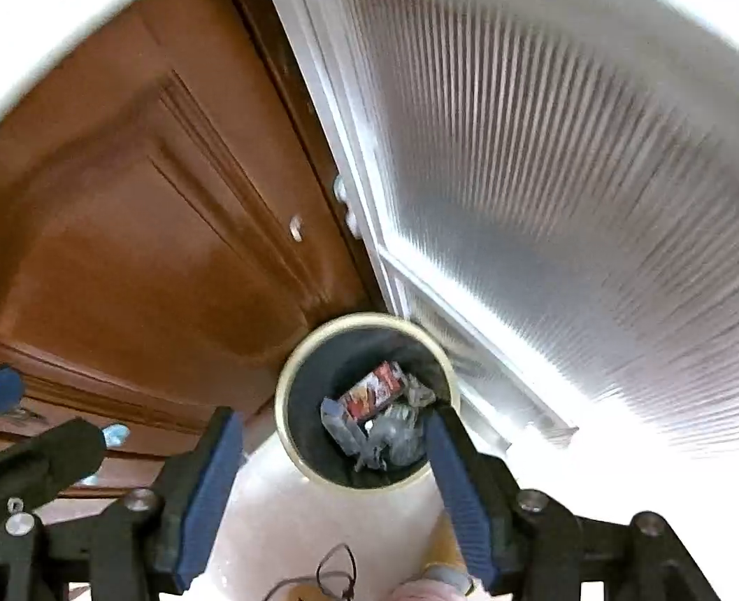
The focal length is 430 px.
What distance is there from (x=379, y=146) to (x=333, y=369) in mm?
459

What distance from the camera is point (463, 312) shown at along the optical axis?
34.2cm

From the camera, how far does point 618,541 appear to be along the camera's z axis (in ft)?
0.220

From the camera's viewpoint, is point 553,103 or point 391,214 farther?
point 391,214

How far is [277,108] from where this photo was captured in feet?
0.917

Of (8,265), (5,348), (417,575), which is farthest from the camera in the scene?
(417,575)

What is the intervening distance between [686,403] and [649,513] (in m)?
0.157

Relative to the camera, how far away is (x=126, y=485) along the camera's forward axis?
0.463 metres

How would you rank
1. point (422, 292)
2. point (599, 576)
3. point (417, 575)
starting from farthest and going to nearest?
point (417, 575), point (422, 292), point (599, 576)

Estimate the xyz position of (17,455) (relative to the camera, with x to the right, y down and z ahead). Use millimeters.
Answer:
(-87, 39, 75)

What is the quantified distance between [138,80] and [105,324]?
196mm

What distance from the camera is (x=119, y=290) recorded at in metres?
0.286

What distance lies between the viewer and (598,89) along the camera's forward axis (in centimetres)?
10.5

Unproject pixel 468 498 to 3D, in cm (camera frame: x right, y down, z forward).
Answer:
(2.2, 4.3, 8.5)

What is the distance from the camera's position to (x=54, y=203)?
19.7 centimetres

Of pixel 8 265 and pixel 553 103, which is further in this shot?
pixel 8 265

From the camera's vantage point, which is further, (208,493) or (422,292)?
(422,292)

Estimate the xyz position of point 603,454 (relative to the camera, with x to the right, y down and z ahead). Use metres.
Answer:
(0.182, 0.116, 0.279)

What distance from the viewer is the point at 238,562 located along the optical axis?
69.3cm

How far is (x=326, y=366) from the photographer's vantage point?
641mm

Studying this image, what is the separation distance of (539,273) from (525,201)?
0.054 metres

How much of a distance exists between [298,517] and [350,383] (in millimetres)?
276

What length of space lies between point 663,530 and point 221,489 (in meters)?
0.097
